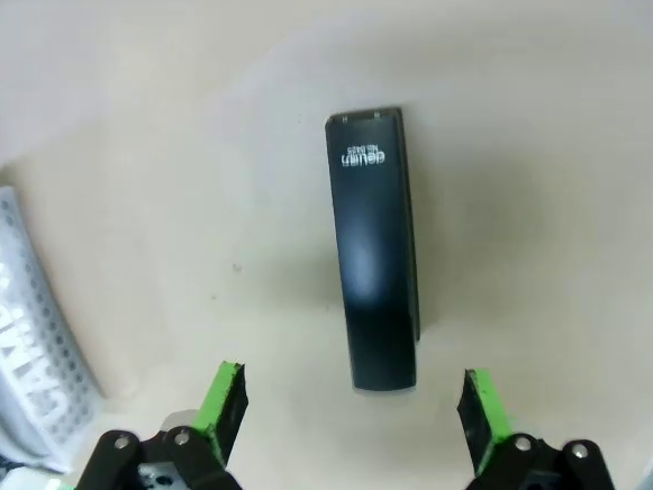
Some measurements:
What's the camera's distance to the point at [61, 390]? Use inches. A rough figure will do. 10 inches
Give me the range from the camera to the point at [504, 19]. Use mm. 151 millimetres
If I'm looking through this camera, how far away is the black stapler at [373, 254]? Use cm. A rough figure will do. 15 centimetres
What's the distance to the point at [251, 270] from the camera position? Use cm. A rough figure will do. 22 centimetres
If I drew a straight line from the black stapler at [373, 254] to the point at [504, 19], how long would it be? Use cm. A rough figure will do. 12 centimetres
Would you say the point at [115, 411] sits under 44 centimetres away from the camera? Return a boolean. True
